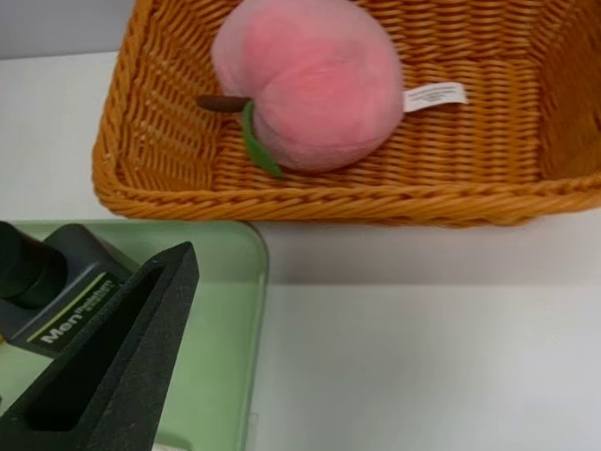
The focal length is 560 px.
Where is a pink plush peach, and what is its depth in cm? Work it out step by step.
Pixel: (310, 82)
Opposite edges: (254, 118), (377, 21)
Apparent size = √((377 - 254)² + (118 - 21)²) = 157 px
Real size ≈ 9.5 cm
Depth = focal length · real size / apparent size = 560 · 9.5 / 157 = 33.9 cm
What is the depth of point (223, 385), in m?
0.352
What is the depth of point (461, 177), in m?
0.366
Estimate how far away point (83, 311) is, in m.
0.287
